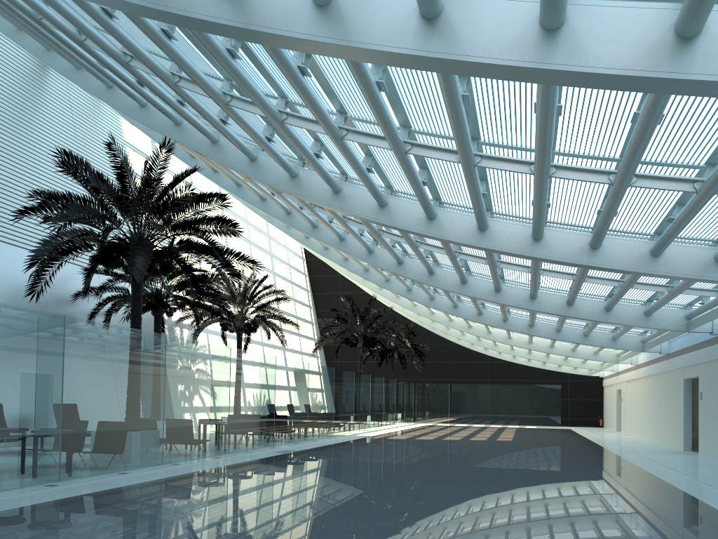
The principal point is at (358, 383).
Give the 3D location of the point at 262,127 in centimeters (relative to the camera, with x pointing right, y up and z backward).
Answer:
(-170, 450, -1075)

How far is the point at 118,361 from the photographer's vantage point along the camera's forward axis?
36.1ft

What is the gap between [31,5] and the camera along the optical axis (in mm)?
8798

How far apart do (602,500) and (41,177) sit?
19.0 meters

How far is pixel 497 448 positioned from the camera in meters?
19.2

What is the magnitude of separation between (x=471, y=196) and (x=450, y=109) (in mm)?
2814

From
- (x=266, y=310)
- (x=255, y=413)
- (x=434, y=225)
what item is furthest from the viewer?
(x=266, y=310)

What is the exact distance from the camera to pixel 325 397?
22.4 m

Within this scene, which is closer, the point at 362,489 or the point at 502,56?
the point at 502,56

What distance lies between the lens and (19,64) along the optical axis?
19550mm

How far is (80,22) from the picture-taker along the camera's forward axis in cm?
849

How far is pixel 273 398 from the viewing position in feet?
58.3

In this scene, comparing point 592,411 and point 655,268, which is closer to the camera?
point 655,268

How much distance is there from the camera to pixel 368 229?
1401 centimetres

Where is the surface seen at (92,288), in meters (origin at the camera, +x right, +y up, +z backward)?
(-8.27, 2.95, -18.94)

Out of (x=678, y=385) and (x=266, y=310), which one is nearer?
(x=678, y=385)

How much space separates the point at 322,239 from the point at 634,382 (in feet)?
57.3

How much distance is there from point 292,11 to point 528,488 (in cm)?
784

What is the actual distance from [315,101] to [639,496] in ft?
24.5

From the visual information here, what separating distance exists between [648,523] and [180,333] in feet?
70.8

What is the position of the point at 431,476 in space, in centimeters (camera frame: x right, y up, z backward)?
(138, -177, -1160)

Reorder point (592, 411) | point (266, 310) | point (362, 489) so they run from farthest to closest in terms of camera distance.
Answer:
point (592, 411)
point (266, 310)
point (362, 489)

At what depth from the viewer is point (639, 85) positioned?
4613 millimetres
